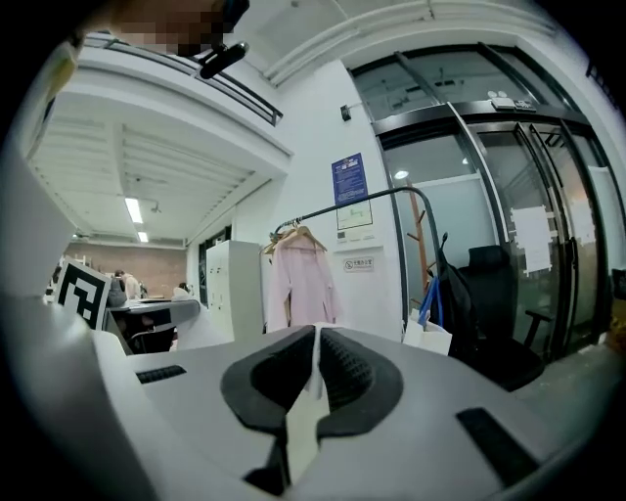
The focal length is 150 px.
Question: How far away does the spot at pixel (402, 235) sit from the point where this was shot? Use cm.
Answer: approx. 125.1 cm

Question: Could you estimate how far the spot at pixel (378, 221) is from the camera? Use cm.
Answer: approx. 106.0 cm

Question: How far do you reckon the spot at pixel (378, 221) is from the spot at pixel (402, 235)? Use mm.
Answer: approx. 385 mm

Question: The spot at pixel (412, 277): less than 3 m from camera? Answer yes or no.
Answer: yes

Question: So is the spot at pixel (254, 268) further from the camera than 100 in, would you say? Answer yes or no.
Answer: no

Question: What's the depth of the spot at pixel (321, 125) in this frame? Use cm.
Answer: approx. 142.9 cm

